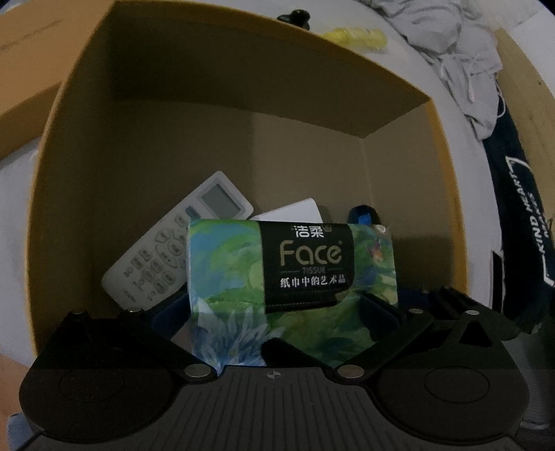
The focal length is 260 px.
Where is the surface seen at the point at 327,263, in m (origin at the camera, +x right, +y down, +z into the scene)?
(0.027, 0.014, 0.129)

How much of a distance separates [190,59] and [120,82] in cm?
6.3

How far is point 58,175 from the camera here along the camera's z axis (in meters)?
0.09

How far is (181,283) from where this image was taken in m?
0.17

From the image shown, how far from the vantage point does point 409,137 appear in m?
0.23

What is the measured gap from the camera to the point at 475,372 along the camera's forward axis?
47mm

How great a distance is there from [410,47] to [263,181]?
701mm

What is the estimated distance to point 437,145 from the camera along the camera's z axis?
19.9 cm

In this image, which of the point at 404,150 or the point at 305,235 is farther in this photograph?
the point at 404,150

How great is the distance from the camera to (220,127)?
0.22 metres

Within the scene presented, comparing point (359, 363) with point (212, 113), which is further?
point (212, 113)

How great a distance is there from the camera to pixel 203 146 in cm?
21.1

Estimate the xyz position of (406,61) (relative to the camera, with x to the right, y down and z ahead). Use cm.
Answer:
(32.1, -41.9, 47.3)

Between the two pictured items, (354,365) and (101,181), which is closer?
(354,365)

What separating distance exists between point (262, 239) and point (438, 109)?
0.60 metres

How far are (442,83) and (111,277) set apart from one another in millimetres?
895

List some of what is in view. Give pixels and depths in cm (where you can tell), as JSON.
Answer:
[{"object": "white remote control", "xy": [177, 243], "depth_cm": 17.5}, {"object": "white card", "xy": [291, 211], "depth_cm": 20.7}, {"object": "dark navy cloth", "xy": [520, 222]}, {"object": "open cardboard box", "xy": [103, 156], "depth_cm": 16.5}]

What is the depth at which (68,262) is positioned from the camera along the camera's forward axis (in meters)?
0.11
